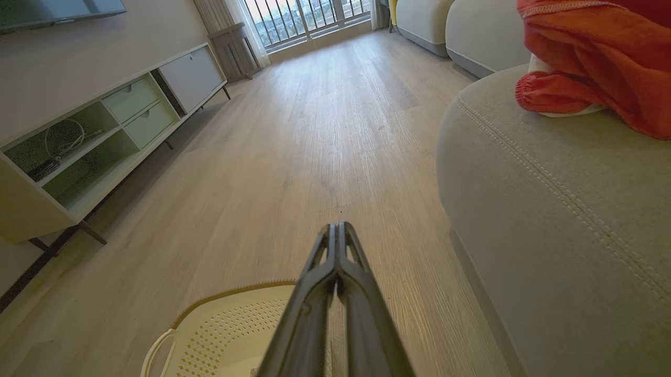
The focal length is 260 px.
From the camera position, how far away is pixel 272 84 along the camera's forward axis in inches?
99.00

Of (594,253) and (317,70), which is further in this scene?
(317,70)

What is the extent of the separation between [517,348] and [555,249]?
0.18 m

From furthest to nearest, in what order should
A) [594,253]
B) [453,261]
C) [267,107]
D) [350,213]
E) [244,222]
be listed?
[267,107] > [244,222] > [350,213] > [453,261] > [594,253]

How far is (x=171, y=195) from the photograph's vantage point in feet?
4.25

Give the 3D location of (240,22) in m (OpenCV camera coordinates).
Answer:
(-1.049, -1.855, 2.855)

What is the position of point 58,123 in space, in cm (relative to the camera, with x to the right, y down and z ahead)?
(-132.8, -31.1, 118.5)

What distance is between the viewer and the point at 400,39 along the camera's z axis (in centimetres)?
238.2

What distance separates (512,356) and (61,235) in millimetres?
1873

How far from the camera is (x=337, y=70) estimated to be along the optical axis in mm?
2191

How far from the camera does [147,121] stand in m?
1.47

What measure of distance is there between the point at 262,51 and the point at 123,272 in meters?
3.14

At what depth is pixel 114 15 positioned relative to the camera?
1.79m

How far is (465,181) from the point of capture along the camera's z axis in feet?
1.26

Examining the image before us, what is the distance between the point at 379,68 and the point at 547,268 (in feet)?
6.22

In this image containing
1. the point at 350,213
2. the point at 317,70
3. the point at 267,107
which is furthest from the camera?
the point at 317,70

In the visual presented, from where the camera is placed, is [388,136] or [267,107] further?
[267,107]

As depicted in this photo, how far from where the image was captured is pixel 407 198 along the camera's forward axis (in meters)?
0.77

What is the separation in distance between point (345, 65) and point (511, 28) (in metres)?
1.58

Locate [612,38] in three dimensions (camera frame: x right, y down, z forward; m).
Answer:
(0.199, -0.108, 0.173)

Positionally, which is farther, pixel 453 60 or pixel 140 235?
pixel 453 60

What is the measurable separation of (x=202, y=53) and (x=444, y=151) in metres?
2.38

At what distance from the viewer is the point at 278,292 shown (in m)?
0.46
